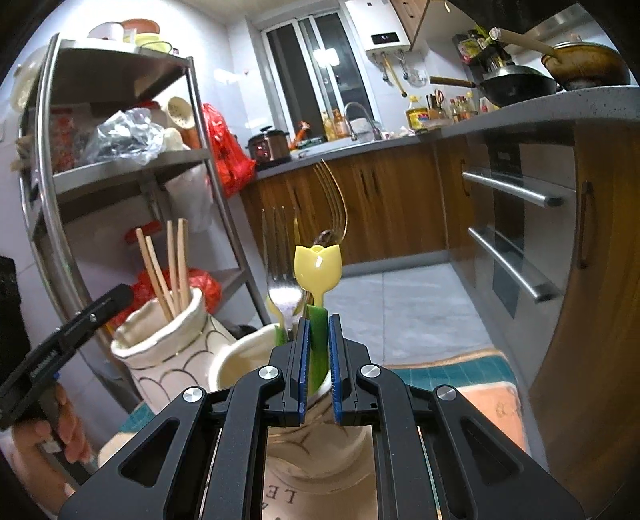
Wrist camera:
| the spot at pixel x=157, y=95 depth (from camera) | 64 centimeters |
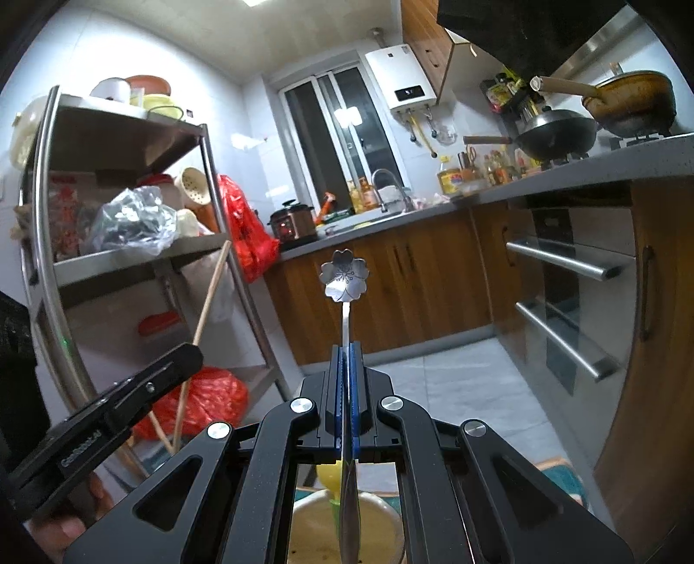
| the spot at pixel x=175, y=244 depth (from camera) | 51 centimeters |
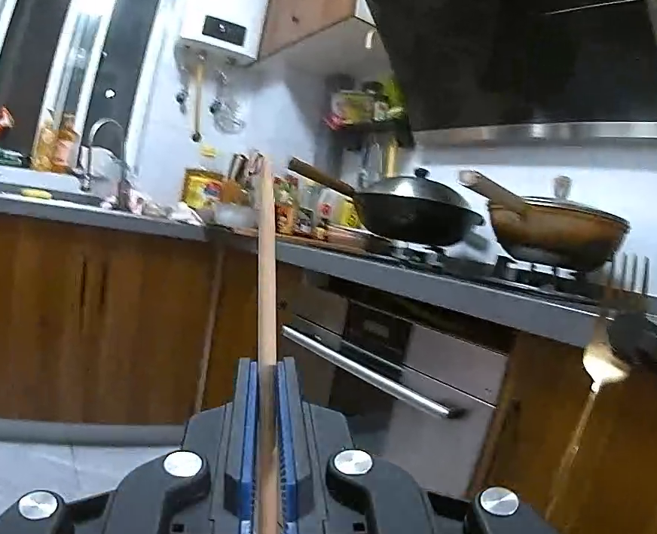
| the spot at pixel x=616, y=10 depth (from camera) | 77 centimeters |
